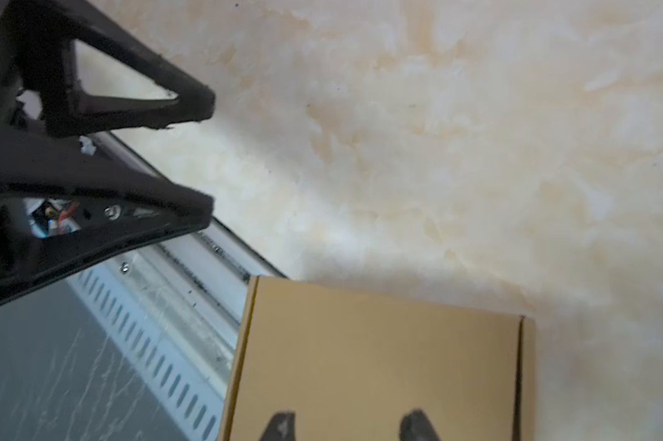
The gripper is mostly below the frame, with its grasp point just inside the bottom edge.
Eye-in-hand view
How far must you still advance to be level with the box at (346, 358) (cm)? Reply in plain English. 9.4 cm or so.
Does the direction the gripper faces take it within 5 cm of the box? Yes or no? no
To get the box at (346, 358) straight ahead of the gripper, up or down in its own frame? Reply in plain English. It's down in the gripper's frame.
